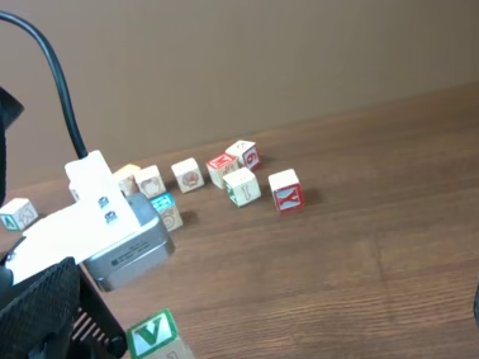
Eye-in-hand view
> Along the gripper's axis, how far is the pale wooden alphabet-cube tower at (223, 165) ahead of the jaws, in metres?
0.370 metres.
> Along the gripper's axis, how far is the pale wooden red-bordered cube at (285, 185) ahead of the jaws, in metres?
0.298 metres.
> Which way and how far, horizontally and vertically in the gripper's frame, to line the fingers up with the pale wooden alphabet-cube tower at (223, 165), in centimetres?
Left by 6.8 centimetres, down by 17.4 centimetres.
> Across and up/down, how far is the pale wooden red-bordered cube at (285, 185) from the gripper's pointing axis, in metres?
Right by 0.007 metres, down by 0.158 metres.
